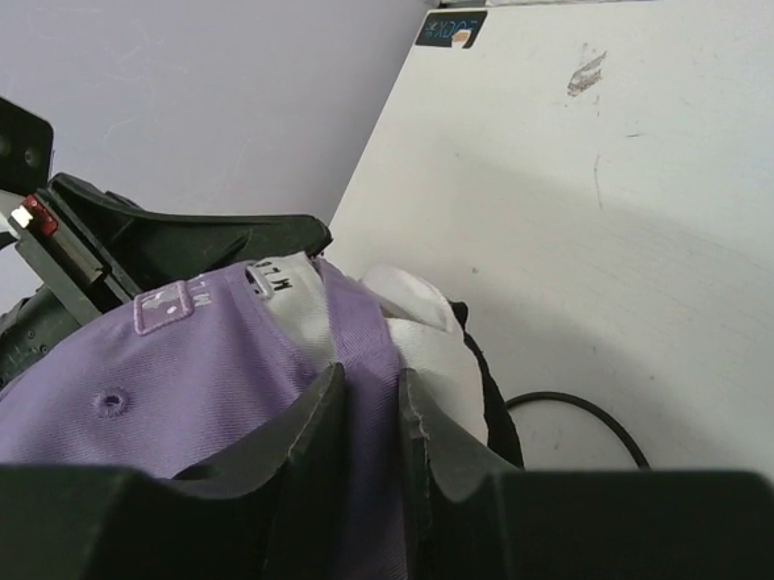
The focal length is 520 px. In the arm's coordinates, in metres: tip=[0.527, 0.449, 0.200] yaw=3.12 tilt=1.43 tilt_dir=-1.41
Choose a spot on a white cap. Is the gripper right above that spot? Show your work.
White cap: at (433, 347)
Going straight down, the gripper lands at: (664, 459)
Gap right in the image ~ 0.014 m, ignoring height (the point only appears left of the landing spot because of the viewpoint)
Gap up in the image ~ 0.009 m
Image right, in the arm's axes = (cos(yaw), sin(yaw)) = (cos(3.12), sin(3.12)) = (-1.000, 0.022)
Image up, in the arm's axes = (-sin(yaw), cos(yaw)) = (-0.022, -1.000)
Move = gap right * image right + gap up * image up = 0.014 * (-1.000, 0.022) + 0.009 * (-0.022, -1.000) = (-0.014, -0.009) m
New position = tip + move = (0.527, 0.449) + (-0.014, -0.009) = (0.513, 0.440) m
Length of the move = sqrt((-0.014)**2 + (-0.009)**2) = 0.017 m
Lined up (within 0.02 m)? 0.017 < 0.02, so yes
